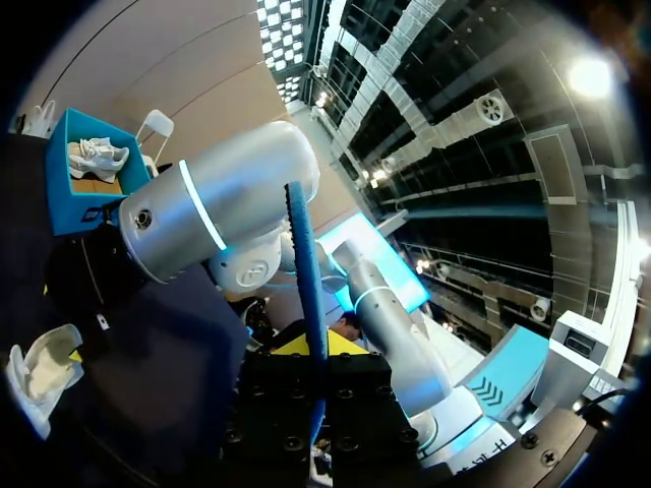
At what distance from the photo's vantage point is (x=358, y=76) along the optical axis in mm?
5407

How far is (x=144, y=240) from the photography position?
12.5cm

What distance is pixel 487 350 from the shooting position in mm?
6063

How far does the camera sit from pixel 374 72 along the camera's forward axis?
4.593m

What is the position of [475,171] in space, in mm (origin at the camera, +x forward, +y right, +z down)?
(4485, 4115, -2103)

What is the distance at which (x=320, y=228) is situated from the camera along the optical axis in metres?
2.232

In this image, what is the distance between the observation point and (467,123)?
3.442 metres

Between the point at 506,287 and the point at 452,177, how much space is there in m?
3.857

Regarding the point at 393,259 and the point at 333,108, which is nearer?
the point at 393,259

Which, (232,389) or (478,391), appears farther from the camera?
(478,391)

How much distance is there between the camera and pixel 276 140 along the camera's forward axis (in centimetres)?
16.5

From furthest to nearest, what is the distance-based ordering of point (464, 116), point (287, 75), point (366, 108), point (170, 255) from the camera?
point (287, 75) > point (366, 108) > point (464, 116) > point (170, 255)

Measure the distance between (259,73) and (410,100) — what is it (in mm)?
4546

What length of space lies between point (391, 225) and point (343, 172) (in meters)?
3.519

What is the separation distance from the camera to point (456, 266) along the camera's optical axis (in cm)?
701.6

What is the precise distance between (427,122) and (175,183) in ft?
20.152

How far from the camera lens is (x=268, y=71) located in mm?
1711

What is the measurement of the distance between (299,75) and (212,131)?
787.5cm

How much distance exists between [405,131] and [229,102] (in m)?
5.682

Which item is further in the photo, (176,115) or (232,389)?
(176,115)

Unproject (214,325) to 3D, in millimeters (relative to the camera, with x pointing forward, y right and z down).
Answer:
(705, -415, 292)

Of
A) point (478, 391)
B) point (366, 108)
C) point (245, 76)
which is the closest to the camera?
point (478, 391)

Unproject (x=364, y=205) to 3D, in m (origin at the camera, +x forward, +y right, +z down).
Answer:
(9.624, 1.887, -1.974)
